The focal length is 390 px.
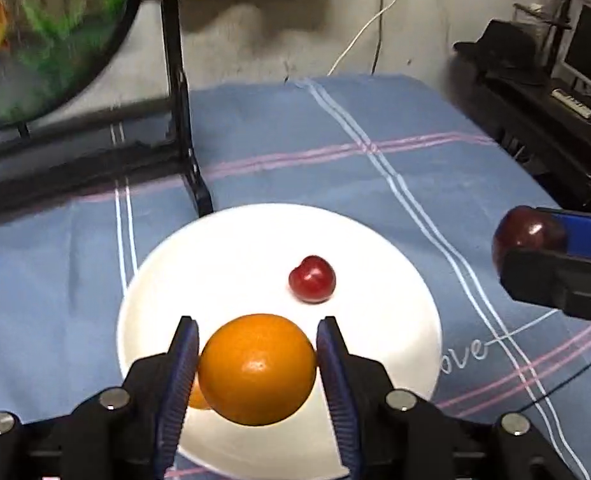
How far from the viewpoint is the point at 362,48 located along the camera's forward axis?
1074mm

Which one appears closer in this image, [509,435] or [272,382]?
[509,435]

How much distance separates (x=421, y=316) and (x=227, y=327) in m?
0.24

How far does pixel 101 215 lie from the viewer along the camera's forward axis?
1.298 feet

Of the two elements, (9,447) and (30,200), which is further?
(30,200)

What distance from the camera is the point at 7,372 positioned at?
10.08 inches

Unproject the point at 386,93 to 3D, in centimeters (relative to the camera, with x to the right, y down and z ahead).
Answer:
(15.3, -23.8, 59.9)

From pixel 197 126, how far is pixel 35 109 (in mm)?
238

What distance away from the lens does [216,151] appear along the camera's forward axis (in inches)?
18.63

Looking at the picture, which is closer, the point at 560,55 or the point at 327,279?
the point at 327,279

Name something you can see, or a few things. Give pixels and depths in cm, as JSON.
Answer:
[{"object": "white plate", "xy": [192, 267], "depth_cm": 33.9}, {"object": "blue checked tablecloth", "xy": [14, 331], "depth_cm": 28.3}, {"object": "small red fruit", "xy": [312, 279], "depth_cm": 31.8}, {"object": "plum", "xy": [525, 228], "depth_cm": 11.2}]

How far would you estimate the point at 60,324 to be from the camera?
0.30 m

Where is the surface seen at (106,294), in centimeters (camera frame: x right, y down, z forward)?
(-17.2, 5.1, 32.6)

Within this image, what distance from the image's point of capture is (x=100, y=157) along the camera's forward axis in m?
0.38

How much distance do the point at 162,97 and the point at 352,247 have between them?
0.25m

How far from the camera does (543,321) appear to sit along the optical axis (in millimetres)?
333

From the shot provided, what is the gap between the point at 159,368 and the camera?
0.09 m

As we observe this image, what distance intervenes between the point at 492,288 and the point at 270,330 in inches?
12.67
